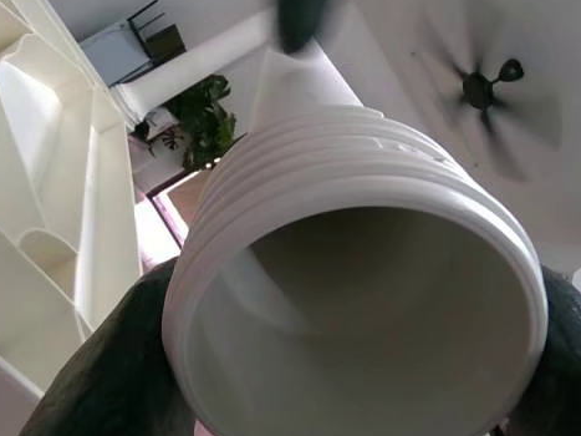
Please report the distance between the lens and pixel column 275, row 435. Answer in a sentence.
The depth is 7.3 centimeters.
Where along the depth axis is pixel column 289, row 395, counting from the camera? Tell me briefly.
Estimated at 7.8 centimeters.
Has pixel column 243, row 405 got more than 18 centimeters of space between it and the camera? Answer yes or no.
no
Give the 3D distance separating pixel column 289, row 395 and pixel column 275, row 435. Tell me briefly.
~0.7 centimeters
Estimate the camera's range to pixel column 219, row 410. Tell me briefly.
Looks like 6.9 centimeters.
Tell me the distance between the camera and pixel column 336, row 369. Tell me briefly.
Maybe 8.5 centimeters.
